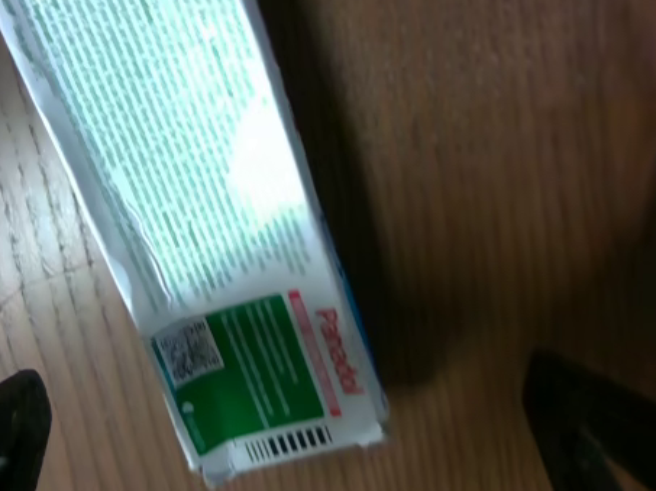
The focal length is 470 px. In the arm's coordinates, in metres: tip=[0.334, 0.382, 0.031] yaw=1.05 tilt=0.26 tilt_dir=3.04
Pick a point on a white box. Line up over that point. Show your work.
White box: pixel (194, 187)
Going straight down, the gripper lands at: (281, 360)
Error right in the image ≈ -0.019 m
Error up in the image ≈ 0.041 m
Image right, in the arm's axes = (cos(yaw), sin(yaw)) = (cos(1.05), sin(1.05)) = (0.498, 0.867)
Image up, in the arm's axes = (-sin(yaw), cos(yaw)) = (-0.867, 0.498)
Move = error right * image right + error up * image up = -0.019 * (0.498, 0.867) + 0.041 * (-0.867, 0.498) = (-0.045, 0.004) m
New position = tip + move = (0.334, 0.382) + (-0.045, 0.004) = (0.289, 0.386) m
Distance to move = sqrt((-0.045)^2 + 0.004^2) = 0.045 m
Lined up to begin with (within 0.02 m)? 0.045 >= 0.02, so no
